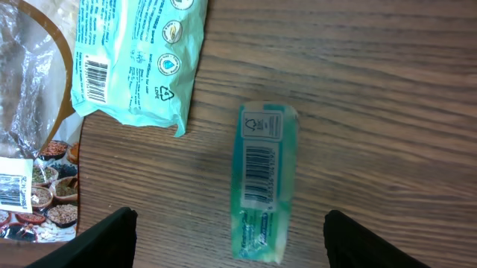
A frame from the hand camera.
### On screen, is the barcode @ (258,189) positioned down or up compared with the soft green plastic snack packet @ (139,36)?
Down.

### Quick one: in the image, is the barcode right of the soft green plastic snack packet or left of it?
Right.

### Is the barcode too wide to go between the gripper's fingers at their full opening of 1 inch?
No.

